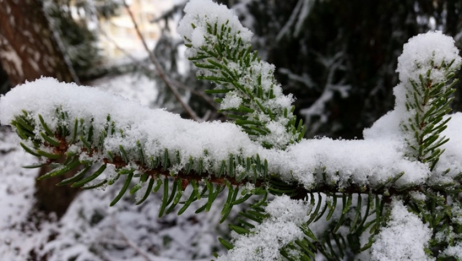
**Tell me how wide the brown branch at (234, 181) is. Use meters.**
0.003 metres

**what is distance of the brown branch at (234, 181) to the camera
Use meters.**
0.181 metres

